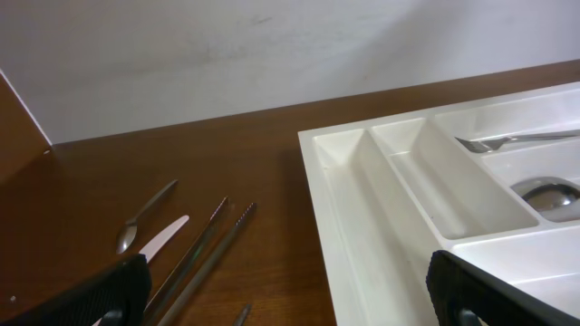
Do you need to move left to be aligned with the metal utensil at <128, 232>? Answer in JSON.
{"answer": true}
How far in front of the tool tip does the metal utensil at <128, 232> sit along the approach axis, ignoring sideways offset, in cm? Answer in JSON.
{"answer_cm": 21.4}
